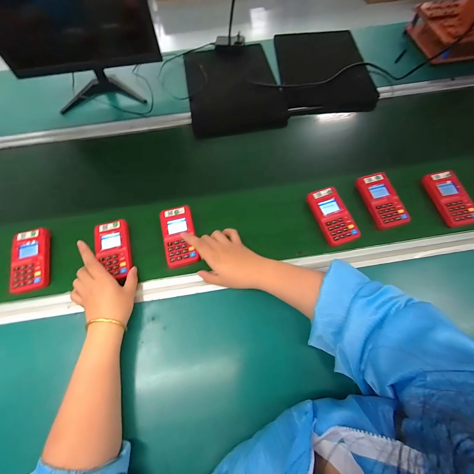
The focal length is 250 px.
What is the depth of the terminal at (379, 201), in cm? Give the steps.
Edges: (369, 175), (396, 227)
Real span ≈ 12.1 cm
Span in the image = √((396 - 369)² + (227 - 175)²) = 59 px
Distance from the camera = focal length · real span / span in the image = 250 · 12.1 / 59 = 51.3 cm
